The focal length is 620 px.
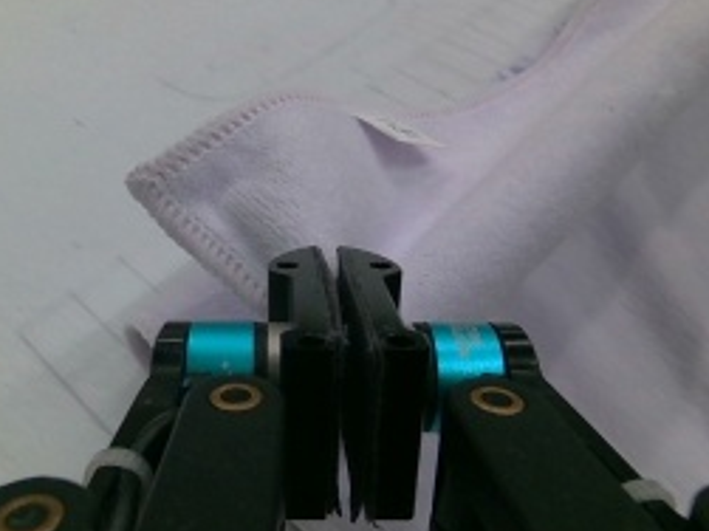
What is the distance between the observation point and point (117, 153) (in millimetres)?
225

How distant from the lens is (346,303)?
9.8 cm

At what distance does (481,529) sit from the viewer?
0.228 feet

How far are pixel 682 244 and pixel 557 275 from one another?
53 mm

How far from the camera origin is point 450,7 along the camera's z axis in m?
0.333

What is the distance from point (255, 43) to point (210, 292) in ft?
0.485

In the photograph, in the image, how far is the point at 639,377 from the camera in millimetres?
197

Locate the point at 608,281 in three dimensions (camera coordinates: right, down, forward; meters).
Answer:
(0.085, 0.005, 0.221)

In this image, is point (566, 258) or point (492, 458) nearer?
point (492, 458)

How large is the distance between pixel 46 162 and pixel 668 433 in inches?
8.76

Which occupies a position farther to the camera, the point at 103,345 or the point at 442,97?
the point at 442,97

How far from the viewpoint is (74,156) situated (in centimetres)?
22.1

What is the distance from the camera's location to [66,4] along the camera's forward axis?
0.943 feet

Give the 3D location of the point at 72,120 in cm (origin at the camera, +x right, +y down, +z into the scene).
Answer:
(-11.4, -5.9, 23.4)

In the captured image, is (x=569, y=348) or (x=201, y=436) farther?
(x=569, y=348)

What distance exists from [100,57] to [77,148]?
0.062 meters

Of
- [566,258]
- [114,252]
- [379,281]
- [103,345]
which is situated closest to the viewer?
[379,281]

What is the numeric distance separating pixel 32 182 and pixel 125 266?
55 millimetres

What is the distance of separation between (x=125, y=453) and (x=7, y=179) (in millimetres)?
182

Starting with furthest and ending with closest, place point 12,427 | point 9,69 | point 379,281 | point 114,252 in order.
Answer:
point 9,69 > point 114,252 > point 12,427 > point 379,281

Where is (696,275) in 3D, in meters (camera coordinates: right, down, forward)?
(0.116, 0.004, 0.229)

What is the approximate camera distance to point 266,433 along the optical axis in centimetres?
6.4

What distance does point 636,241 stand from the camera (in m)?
0.235
